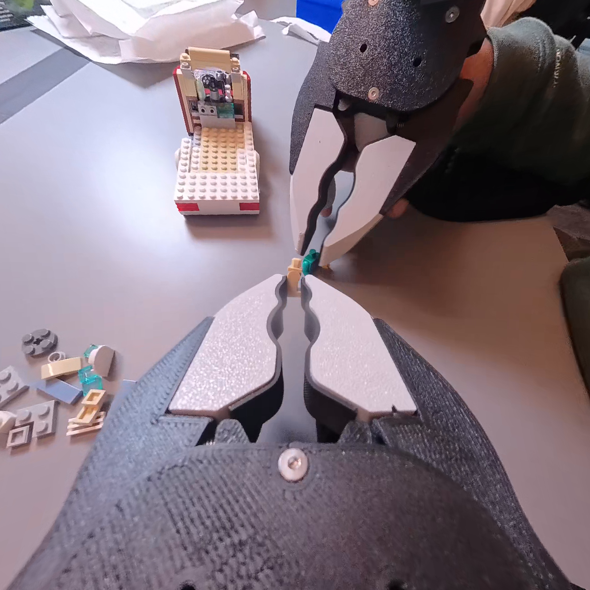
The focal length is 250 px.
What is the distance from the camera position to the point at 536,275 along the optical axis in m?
0.225

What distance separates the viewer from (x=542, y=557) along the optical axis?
0.137 ft

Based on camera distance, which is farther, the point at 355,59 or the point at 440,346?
the point at 440,346

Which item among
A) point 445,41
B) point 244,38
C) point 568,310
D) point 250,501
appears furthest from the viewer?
point 244,38

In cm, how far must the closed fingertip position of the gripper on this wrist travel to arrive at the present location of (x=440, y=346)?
12.1

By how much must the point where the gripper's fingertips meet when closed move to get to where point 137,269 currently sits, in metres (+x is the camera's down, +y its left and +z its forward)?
(-0.009, 0.114, 0.036)

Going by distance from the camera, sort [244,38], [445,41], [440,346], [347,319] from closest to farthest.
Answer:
[347,319]
[445,41]
[440,346]
[244,38]

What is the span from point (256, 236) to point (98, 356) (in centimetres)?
13.4

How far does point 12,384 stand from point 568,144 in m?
0.423

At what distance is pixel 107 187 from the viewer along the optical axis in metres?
0.215

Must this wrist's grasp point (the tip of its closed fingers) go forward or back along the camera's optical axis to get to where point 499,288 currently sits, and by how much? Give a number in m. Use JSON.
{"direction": "forward", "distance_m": 0.067}

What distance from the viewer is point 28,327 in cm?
15.2

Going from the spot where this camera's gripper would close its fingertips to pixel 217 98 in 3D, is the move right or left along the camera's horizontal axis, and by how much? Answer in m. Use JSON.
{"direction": "left", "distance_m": 0.070}

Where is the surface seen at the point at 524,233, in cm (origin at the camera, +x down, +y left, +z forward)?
(-6.2, -23.2, 25.1)

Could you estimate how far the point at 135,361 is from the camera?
0.493 ft

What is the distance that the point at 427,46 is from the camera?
0.123 metres

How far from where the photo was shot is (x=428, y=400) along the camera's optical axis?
6.6 cm

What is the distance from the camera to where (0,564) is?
4.13 inches

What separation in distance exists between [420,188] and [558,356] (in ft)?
0.584

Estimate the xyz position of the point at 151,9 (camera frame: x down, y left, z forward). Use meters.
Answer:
(-0.351, 0.176, 0.304)

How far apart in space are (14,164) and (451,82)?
1.094 feet

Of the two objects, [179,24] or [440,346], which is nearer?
[440,346]

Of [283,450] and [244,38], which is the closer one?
[283,450]

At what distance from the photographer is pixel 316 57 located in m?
0.148

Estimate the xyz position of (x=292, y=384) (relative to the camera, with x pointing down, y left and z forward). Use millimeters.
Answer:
(56, 2, 155)

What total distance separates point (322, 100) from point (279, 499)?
190 millimetres

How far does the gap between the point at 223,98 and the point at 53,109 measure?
7.40 inches
